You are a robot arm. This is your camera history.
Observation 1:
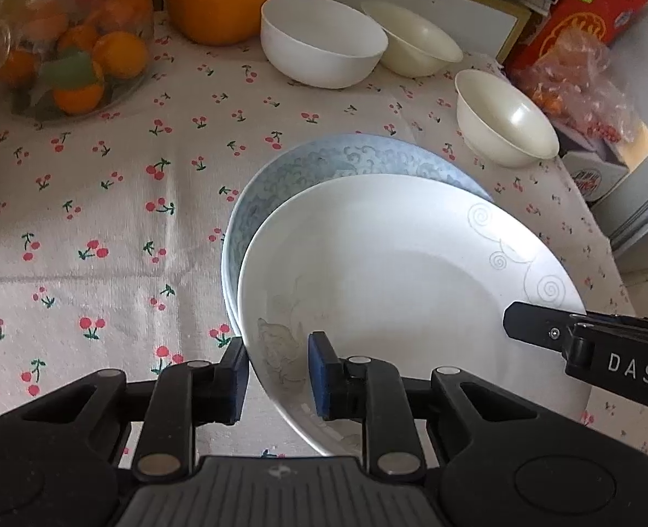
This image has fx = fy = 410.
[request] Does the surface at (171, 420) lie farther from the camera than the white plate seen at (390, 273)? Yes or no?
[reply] no
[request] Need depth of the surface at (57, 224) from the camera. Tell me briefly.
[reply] About 195 millimeters.
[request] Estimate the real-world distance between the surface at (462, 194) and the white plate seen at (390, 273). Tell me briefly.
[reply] ~61 millimeters
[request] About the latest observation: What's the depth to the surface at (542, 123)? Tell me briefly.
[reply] About 341 millimeters from the camera.
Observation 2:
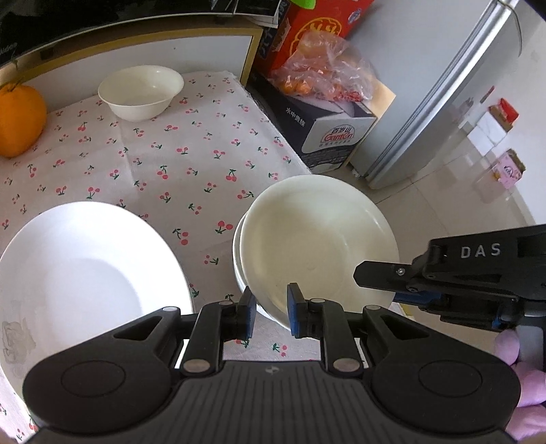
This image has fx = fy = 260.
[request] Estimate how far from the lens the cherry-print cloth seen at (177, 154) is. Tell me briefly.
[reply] Looks like 267 millimeters.
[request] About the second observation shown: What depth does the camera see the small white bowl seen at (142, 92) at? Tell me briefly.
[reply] The small white bowl seen at (142, 92) sits about 286 millimeters away.
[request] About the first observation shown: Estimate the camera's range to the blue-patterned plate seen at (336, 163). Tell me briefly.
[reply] Roughly 235 millimeters.
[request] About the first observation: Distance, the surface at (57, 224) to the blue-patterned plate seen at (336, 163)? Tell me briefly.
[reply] approx 168 millimeters
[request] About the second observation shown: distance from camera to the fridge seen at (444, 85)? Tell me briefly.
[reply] Estimated at 435 millimeters.
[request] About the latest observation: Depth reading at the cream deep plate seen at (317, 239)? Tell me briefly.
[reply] The camera is 192 millimeters from the cream deep plate seen at (317, 239).
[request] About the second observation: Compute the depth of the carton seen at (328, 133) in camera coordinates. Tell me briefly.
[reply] 581 millimeters, roughly.
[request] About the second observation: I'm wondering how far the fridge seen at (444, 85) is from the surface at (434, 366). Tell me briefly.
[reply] My estimate is 666 millimeters.
